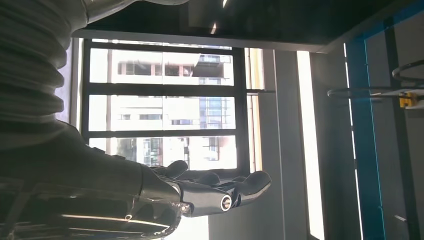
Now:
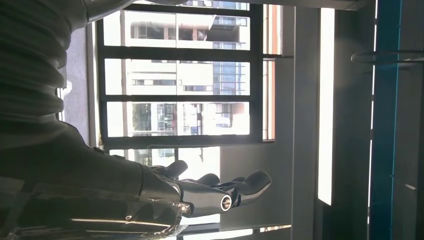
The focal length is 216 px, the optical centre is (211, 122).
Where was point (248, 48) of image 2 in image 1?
[232, 84]
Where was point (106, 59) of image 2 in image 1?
[91, 95]
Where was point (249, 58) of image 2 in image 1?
[233, 93]
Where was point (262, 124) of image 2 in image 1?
[249, 157]
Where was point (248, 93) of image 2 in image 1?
[233, 126]
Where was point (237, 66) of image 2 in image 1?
[223, 100]
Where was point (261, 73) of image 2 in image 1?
[246, 106]
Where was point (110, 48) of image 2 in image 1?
[96, 85]
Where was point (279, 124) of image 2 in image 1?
[266, 156]
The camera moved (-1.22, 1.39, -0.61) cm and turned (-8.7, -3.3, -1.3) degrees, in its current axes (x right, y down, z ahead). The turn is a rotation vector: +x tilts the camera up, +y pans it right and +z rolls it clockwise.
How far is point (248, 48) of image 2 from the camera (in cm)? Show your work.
In image 1: (232, 84)
Lens distortion: small
Corrected for the turn = (232, 84) rotated by (8.7, 3.3, 1.3) degrees = (247, 49)
Shift in x = 247 - 248 = -1 px, too small to triangulate
Depth by eye ≈ 257.3 cm
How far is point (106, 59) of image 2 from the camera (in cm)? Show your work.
In image 1: (91, 95)
Lens distortion: small
Corrected for the turn = (91, 95) rotated by (8.7, 3.3, 1.3) degrees = (104, 59)
Shift in x = 104 - 106 = -2 px, too small to triangulate
Depth by eye ≈ 241.5 cm
